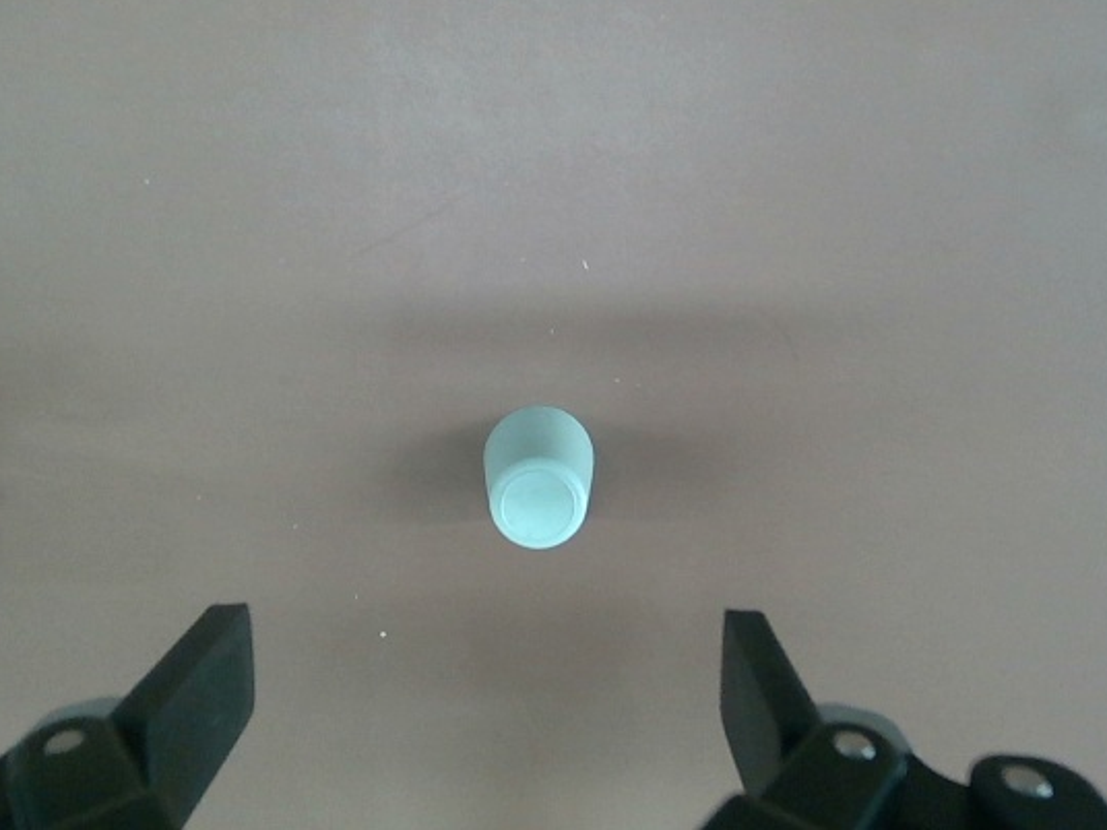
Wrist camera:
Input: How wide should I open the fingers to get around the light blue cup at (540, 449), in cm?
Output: 6.3
